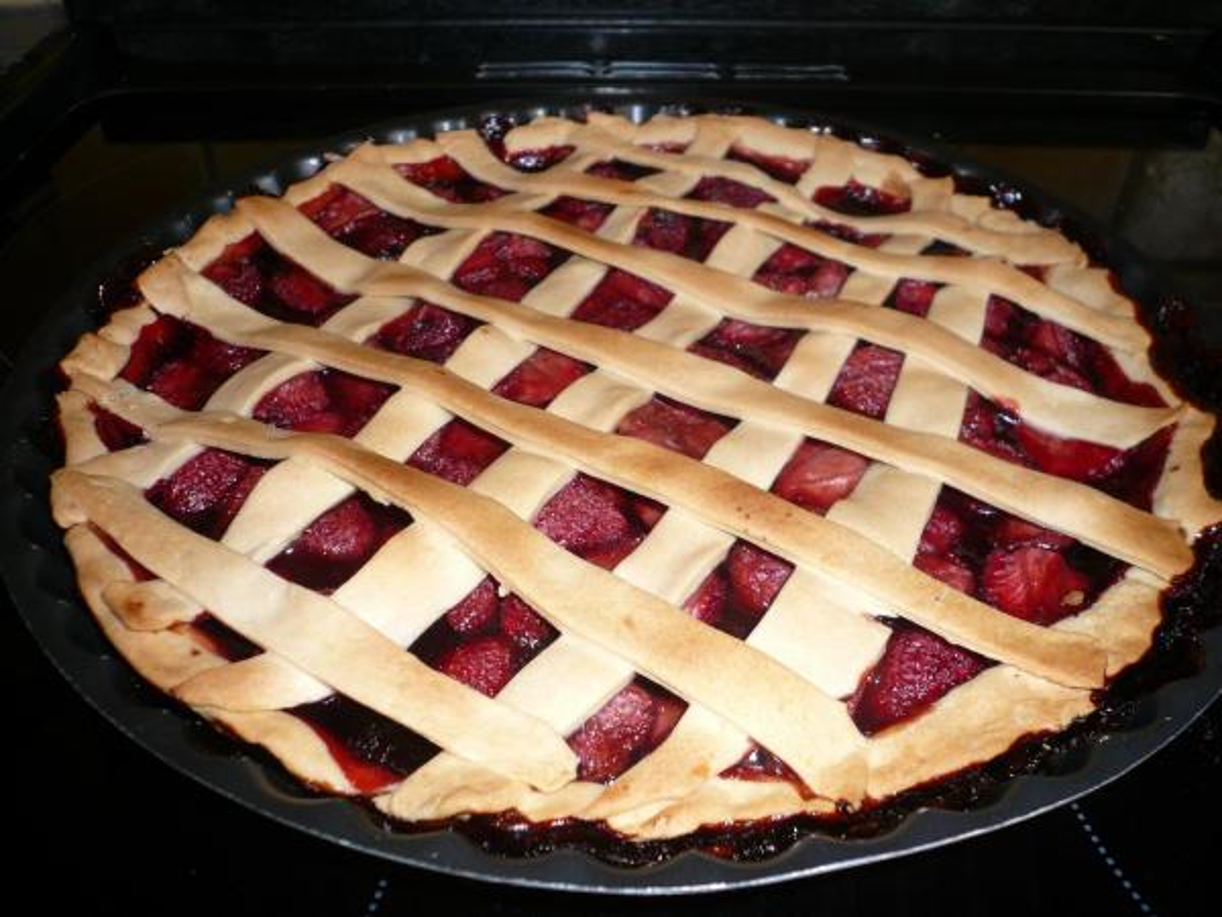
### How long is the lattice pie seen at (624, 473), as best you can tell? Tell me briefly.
I make the lattice pie seen at (624, 473) about 0.277 metres.

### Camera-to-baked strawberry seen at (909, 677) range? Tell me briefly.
That's 0.346 metres.

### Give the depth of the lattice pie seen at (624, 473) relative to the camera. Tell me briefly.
The lattice pie seen at (624, 473) sits about 0.365 metres away.

